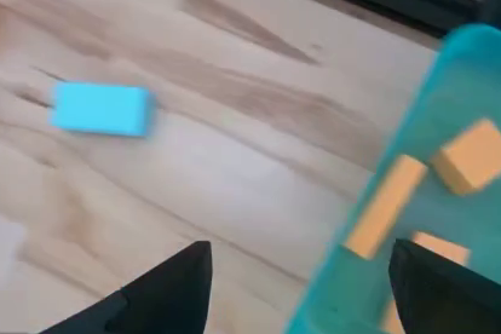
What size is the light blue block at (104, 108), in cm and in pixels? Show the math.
Real size ~ 6.6 cm
Edges: (51, 105), (154, 112)
Size in pixels = sqrt((154 - 51)**2 + (112 - 105)**2) = 103 px
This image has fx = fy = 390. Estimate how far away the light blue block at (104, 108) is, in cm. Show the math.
Depth = focal length * real size / size in pixels = 390 * 6.6 / 103 = 25.0 cm
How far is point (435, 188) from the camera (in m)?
0.242
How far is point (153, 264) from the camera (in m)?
0.255
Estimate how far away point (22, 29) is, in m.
0.278
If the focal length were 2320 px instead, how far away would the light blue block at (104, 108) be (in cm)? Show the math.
Depth = focal length * real size / size in pixels = 2320 * 6.6 / 103 = 148.7 cm
